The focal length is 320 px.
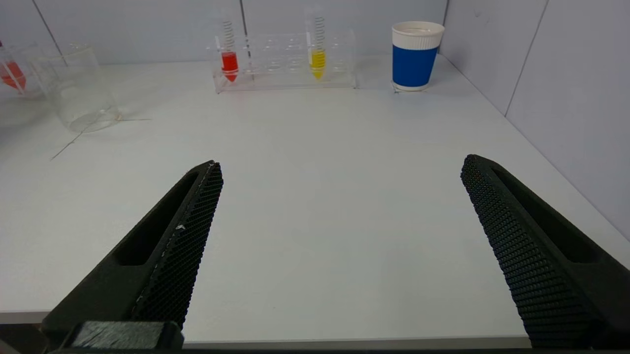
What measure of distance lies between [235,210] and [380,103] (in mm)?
289

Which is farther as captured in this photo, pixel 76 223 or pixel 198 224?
pixel 76 223

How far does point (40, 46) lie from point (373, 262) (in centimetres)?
81.3

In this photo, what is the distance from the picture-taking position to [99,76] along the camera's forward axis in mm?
433

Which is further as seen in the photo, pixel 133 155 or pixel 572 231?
pixel 133 155

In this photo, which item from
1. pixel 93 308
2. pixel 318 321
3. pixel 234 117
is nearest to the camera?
pixel 93 308

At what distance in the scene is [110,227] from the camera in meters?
0.298

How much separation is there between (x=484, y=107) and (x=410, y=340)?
0.380m

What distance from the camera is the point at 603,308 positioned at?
0.209 ft

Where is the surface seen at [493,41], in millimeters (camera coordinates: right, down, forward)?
(257, -204, 464)

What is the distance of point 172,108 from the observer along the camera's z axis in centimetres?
50.0

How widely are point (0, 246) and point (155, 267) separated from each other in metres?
0.324

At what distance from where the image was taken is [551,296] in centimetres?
7.5

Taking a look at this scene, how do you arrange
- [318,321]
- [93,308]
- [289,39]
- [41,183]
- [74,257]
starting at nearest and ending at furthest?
[93,308], [318,321], [74,257], [41,183], [289,39]

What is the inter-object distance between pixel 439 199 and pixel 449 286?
101mm

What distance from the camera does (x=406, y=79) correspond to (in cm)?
50.5

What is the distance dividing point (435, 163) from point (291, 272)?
0.689 ft

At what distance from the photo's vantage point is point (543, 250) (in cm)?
7.8

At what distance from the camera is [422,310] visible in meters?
0.223

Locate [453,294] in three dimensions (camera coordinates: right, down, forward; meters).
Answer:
(0.099, 0.083, 0.232)

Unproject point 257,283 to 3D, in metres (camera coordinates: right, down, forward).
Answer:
(-0.046, 0.079, 0.246)

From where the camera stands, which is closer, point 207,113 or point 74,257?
point 74,257

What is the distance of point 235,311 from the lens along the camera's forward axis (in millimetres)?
228
